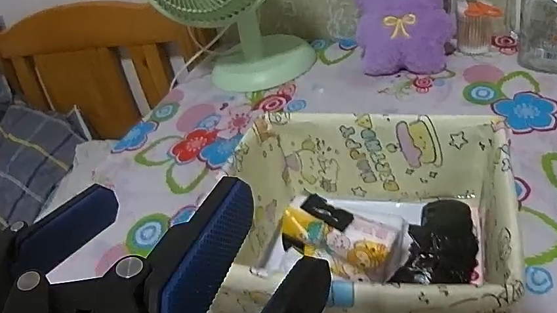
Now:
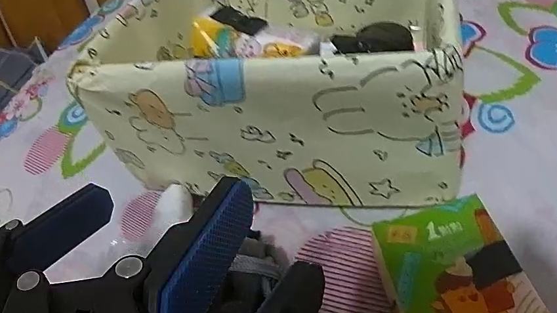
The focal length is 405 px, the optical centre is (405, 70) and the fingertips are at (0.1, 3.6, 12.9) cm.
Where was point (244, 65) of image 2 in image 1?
[355, 289]
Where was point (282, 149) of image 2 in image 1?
out of view
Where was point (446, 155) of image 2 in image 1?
out of view
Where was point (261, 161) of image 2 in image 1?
out of view
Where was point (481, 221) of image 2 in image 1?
out of view
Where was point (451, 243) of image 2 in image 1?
out of view
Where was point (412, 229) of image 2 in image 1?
out of view
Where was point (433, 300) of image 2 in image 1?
out of view
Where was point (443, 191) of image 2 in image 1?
out of view
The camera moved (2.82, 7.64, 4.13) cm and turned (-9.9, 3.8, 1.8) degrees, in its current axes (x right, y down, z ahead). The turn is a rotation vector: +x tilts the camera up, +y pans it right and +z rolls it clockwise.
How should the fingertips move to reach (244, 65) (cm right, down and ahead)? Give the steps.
In image 1: (355, 289)
Lens distortion: too large to triangulate
Depth ≈ 14.5 cm
Right of the camera ≈ -6.1 cm
Down from the camera ≈ -0.2 cm
From the fingertips = (right, down, depth) − fingertips = (-6.1, -0.2, 14.5) − (0.1, 3.6, 12.9) = (-6.2, -3.8, 1.6) cm
Between the fingers? no
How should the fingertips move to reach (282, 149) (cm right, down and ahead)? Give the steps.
In image 1: out of view, so can't triangulate
Depth ≈ 17.1 cm
Right of the camera ≈ -5.5 cm
Down from the camera ≈ 3.5 cm
From the fingertips = (right, down, depth) − fingertips = (-5.5, 3.5, 17.1) − (0.1, 3.6, 12.9) = (-5.6, -0.1, 4.2) cm
Between the fingers? no
